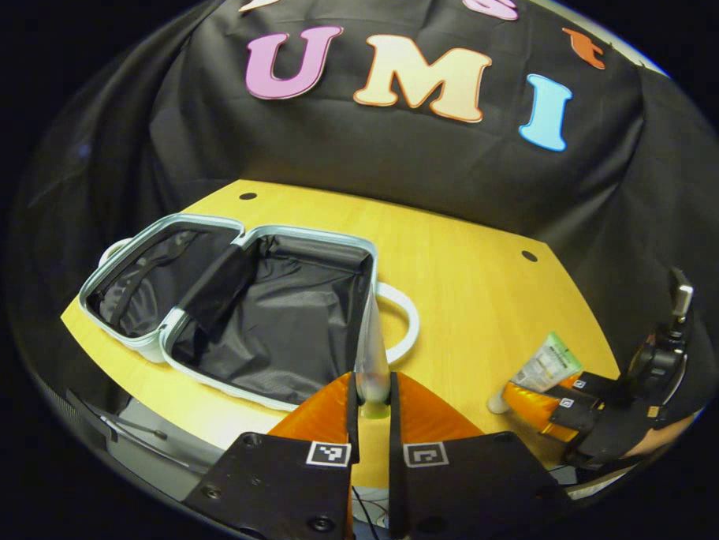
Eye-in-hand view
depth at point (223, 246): 39 cm
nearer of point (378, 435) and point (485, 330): point (378, 435)
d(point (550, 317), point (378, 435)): 44 cm
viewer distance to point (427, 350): 33 cm
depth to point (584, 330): 38 cm
